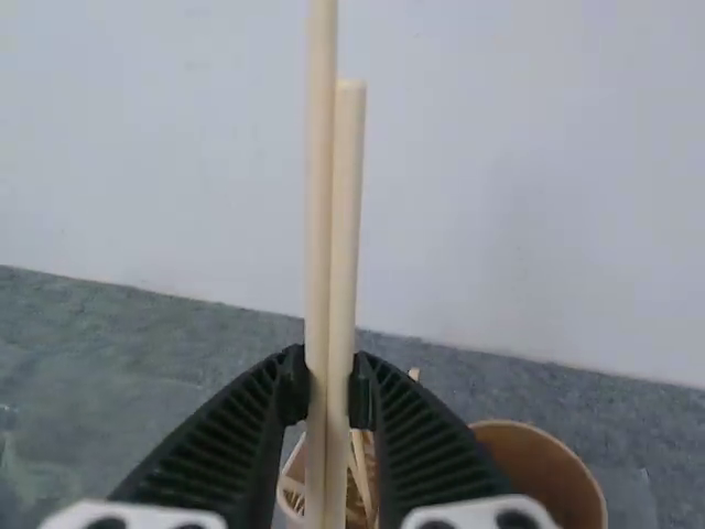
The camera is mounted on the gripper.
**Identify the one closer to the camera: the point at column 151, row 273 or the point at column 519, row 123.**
The point at column 519, row 123

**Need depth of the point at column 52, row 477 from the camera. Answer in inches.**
Roughly 15.2 inches

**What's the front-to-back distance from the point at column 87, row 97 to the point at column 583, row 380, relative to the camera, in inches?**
Roughly 3.3 inches

